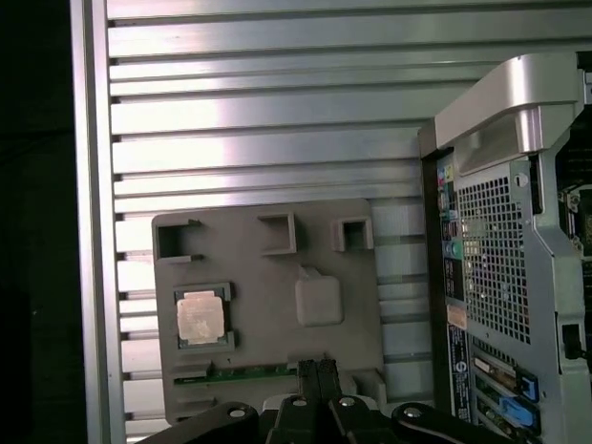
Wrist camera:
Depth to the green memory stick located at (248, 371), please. Close to 35.6 cm.
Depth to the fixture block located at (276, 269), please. Close to 37.2 cm.
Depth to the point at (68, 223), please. Close to 119.2 cm.
